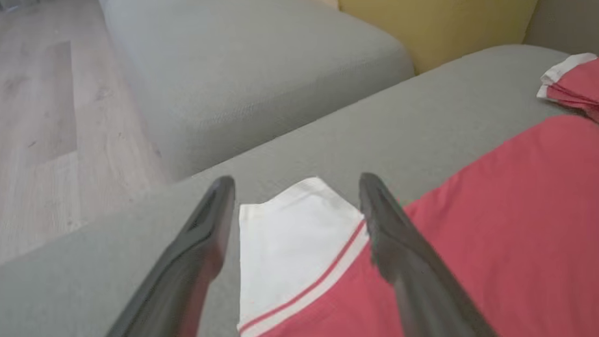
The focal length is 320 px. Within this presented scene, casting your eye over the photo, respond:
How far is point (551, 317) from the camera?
0.23 m

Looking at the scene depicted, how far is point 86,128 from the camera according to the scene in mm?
1134

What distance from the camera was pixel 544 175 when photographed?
320 millimetres

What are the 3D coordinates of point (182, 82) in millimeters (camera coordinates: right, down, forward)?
(-224, -165, 598)

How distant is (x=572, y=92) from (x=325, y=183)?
1.106ft

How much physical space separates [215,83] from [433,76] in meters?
0.38

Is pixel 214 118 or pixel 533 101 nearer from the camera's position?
pixel 533 101

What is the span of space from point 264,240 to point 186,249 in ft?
0.72

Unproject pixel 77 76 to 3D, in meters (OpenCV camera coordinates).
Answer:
(-1.066, -0.443, 1.467)

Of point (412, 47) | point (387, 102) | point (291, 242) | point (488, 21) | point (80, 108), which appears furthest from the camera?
point (80, 108)

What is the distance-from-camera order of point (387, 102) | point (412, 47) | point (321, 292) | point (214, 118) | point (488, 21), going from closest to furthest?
point (321, 292), point (387, 102), point (214, 118), point (488, 21), point (412, 47)

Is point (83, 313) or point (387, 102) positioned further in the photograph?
point (387, 102)

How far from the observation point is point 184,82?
59.5 cm

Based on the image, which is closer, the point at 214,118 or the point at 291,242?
the point at 291,242

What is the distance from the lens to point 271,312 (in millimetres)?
243

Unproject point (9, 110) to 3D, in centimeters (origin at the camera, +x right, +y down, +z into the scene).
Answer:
(-122.3, -24.2, 126.8)

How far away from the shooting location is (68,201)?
2.872 feet

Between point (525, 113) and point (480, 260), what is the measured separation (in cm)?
25.2

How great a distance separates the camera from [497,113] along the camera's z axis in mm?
412

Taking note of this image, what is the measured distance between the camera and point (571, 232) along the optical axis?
0.902ft

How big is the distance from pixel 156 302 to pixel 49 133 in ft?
4.56

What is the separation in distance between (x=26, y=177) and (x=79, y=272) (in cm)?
93.2

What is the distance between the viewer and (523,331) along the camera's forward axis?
8.84 inches
